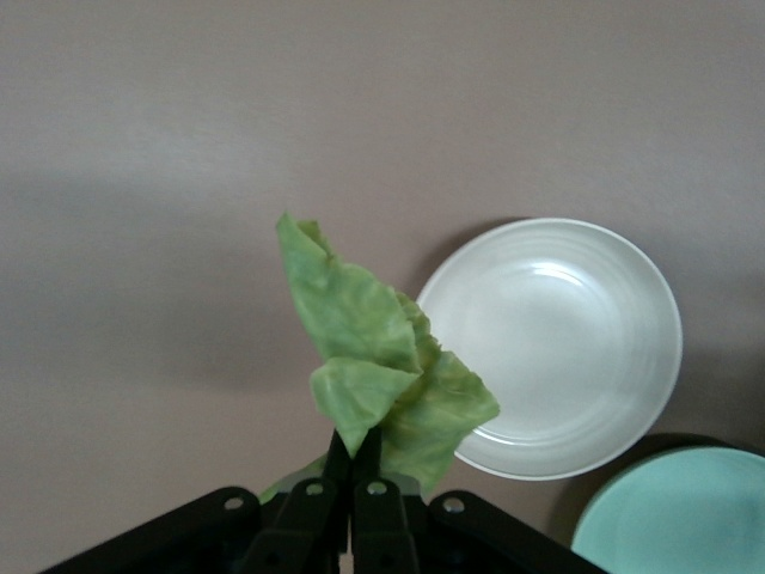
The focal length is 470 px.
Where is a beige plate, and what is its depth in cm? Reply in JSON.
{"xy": [563, 348], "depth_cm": 35.1}
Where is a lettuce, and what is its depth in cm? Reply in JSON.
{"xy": [369, 348], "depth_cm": 14.8}
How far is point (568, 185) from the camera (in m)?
0.334
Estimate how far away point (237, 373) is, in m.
0.367
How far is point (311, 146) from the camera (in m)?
0.332
